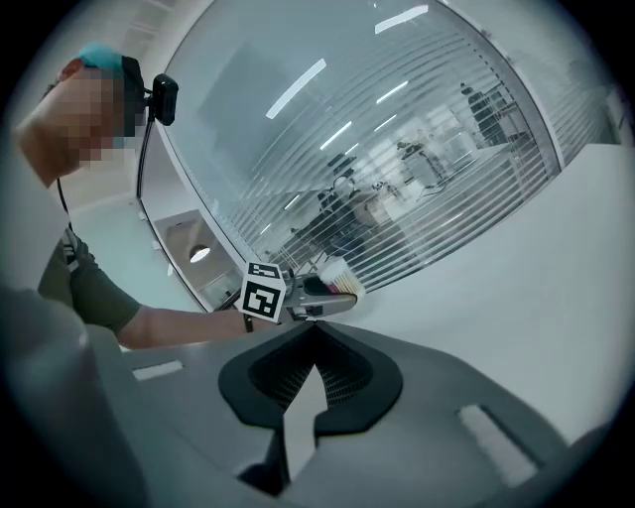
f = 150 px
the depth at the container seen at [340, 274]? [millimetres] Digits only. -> 254
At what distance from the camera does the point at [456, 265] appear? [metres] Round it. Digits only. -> 0.28
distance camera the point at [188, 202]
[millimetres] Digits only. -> 1452
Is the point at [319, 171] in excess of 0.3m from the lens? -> yep
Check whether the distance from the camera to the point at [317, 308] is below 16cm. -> nope
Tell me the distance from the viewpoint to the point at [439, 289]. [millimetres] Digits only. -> 265
